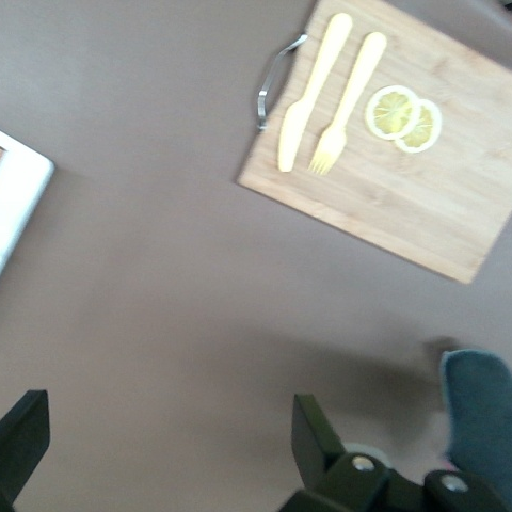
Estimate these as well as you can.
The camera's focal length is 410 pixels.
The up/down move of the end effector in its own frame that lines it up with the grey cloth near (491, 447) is 147 mm down.
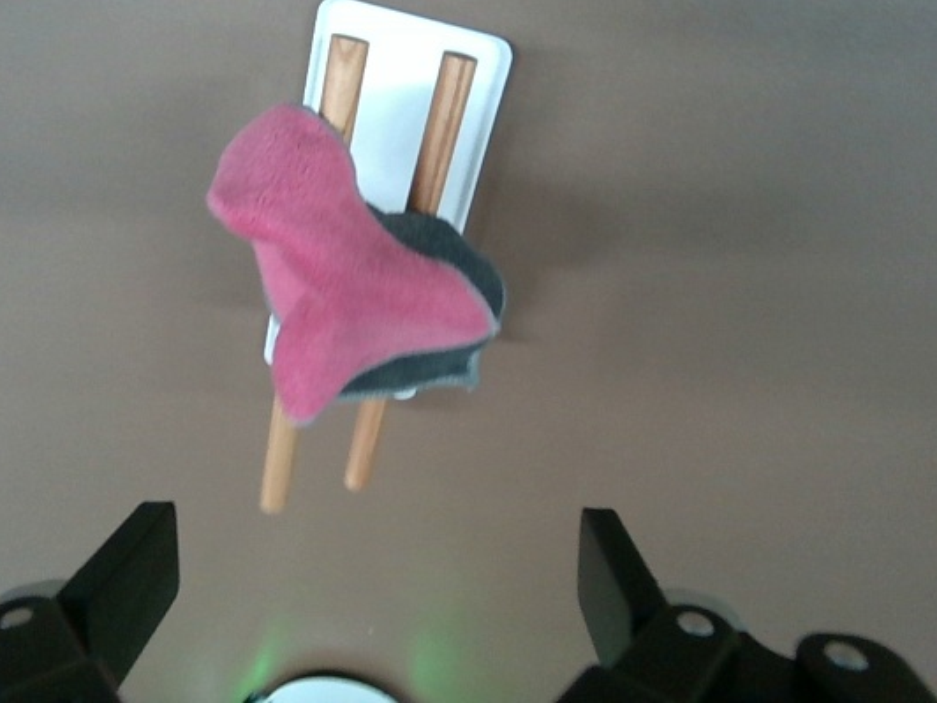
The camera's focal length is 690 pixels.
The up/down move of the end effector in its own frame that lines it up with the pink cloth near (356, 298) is 49 mm up.
